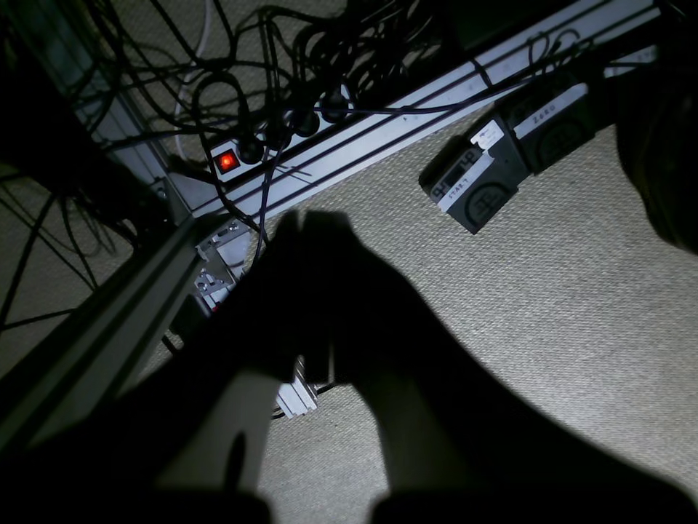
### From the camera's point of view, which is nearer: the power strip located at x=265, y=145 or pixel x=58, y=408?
pixel x=58, y=408

